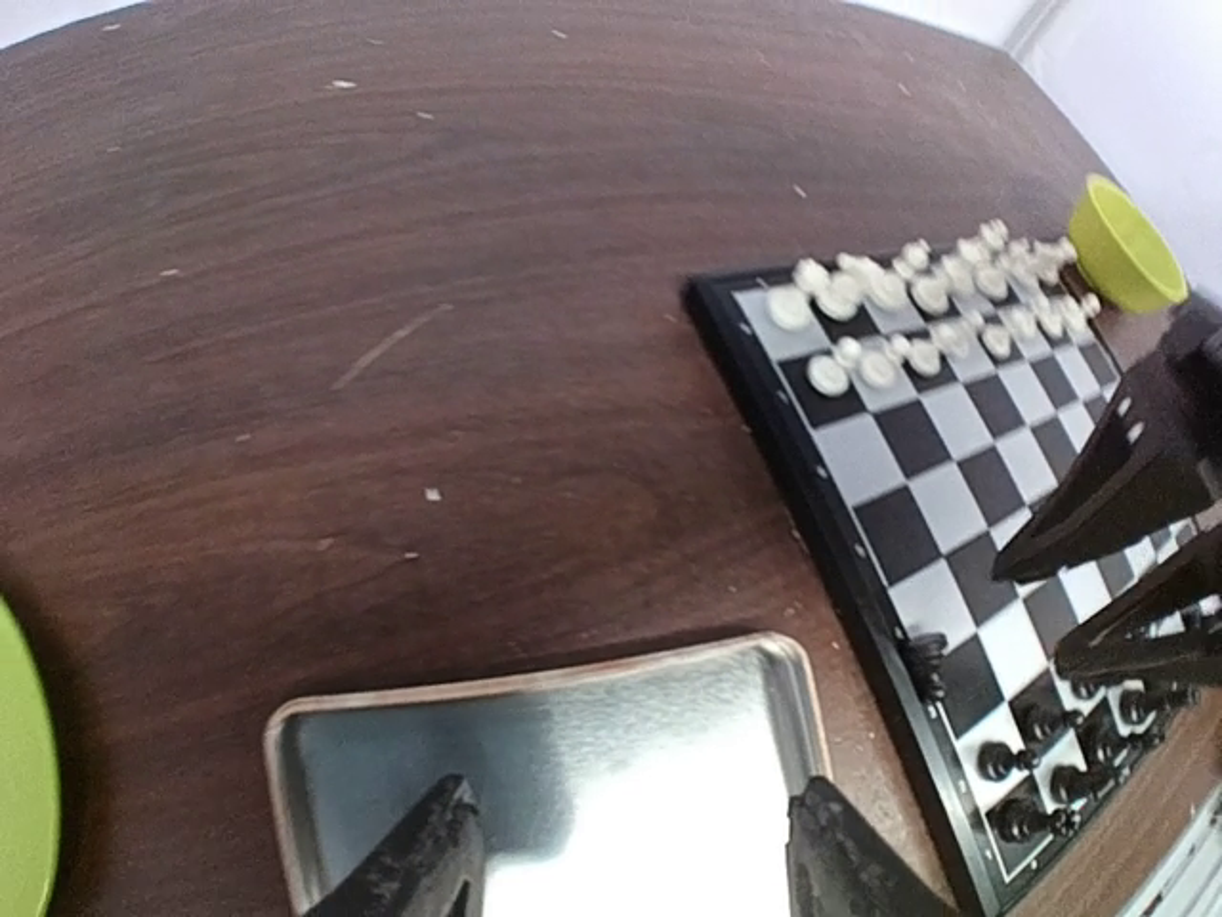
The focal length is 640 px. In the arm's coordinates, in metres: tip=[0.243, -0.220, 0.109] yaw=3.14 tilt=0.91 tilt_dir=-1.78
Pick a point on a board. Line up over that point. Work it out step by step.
Board: at (909, 478)
Where the gripper would land: (551, 789)
Gap right in the picture: about 0.132 m
Gap up in the picture: about 0.111 m
Picture right, in the arm's axes = (cos(yaw), sin(yaw)) = (cos(3.14), sin(3.14)) = (-1.000, 0.002)
Picture up, in the arm's axes = (-sin(yaw), cos(yaw)) = (-0.002, -1.000)
Move = gap right * picture right + gap up * picture up = 0.132 * (-1.000, 0.002) + 0.111 * (-0.002, -1.000) = (-0.132, -0.111) m
New position = tip + move = (0.243, -0.220) + (-0.132, -0.111) = (0.111, -0.331) m
Length of the move = sqrt((-0.132)^2 + (-0.111)^2) = 0.172 m
Already lined up (within 0.02 m)? 0.172 >= 0.02, so no
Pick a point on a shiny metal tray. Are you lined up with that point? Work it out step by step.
Shiny metal tray: at (634, 782)
Where the gripper would land: (551, 789)
Gap right in the picture: about 0.026 m
Gap up in the picture: about 0.003 m
Picture right, in the arm's axes = (cos(yaw), sin(yaw)) = (cos(3.14), sin(3.14)) = (-1.000, 0.002)
Picture up, in the arm's axes = (-sin(yaw), cos(yaw)) = (-0.002, -1.000)
Move = gap right * picture right + gap up * picture up = 0.026 * (-1.000, 0.002) + 0.003 * (-0.002, -1.000) = (-0.026, -0.003) m
New position = tip + move = (0.243, -0.220) + (-0.026, -0.003) = (0.217, -0.223) m
Length of the move = sqrt((-0.026)^2 + (-0.003)^2) = 0.026 m
Lined up (within 0.02 m)? 0.026 >= 0.02, so no
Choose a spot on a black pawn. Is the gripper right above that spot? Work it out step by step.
Black pawn: at (999, 759)
Where the gripper would land: (551, 789)
Gap right in the picture: about 0.158 m
Gap up in the picture: about 0.000 m
Picture right, in the arm's axes = (cos(yaw), sin(yaw)) = (cos(3.14), sin(3.14)) = (-1.000, 0.002)
Picture up, in the arm's axes = (-sin(yaw), cos(yaw)) = (-0.002, -1.000)
Move = gap right * picture right + gap up * picture up = 0.158 * (-1.000, 0.002) + 0.000 * (-0.002, -1.000) = (-0.158, 0.000) m
New position = tip + move = (0.243, -0.220) + (-0.158, 0.000) = (0.085, -0.220) m
Length of the move = sqrt((-0.158)^2 + 0.000^2) = 0.158 m
Lined up (within 0.02 m)? 0.158 >= 0.02, so no
